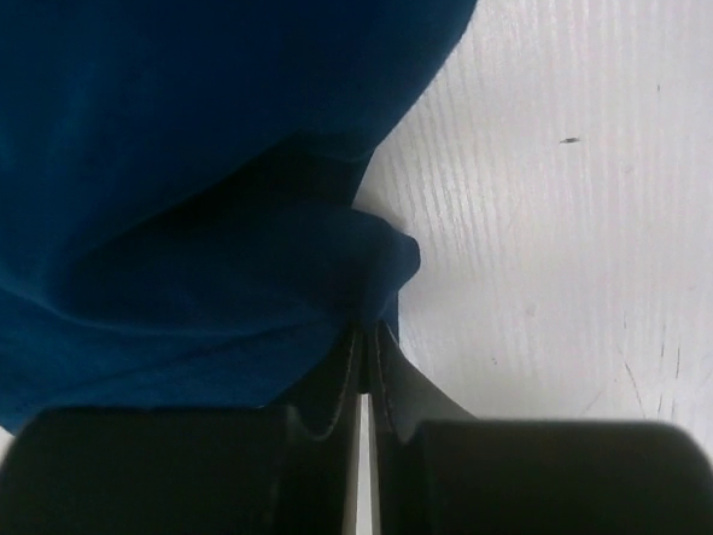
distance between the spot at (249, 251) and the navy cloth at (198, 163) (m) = 0.029
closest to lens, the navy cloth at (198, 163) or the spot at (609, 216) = navy cloth at (198, 163)
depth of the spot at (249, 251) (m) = 0.139
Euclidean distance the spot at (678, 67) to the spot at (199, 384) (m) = 0.178
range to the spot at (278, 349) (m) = 0.157
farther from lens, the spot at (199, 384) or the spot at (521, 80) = spot at (199, 384)
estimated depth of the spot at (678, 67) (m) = 0.132
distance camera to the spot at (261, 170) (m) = 0.134
